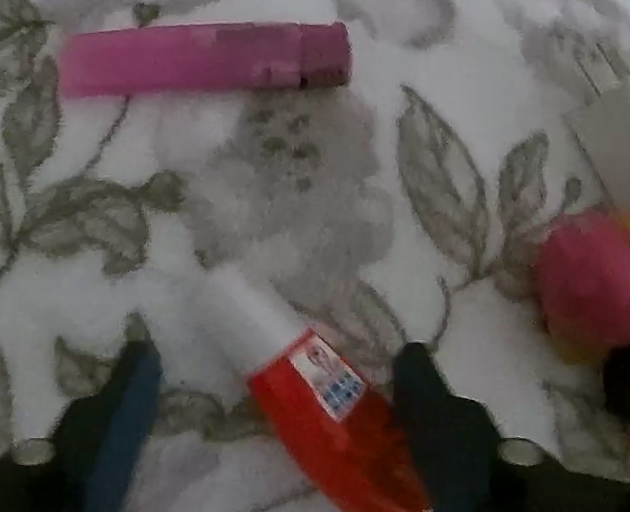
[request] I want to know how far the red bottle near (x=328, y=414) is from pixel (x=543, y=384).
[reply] 0.072 metres
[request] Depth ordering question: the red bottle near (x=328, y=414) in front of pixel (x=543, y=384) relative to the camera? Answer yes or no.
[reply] yes
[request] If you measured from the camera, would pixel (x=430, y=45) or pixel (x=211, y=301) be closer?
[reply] Pixel (x=211, y=301) sits closer.
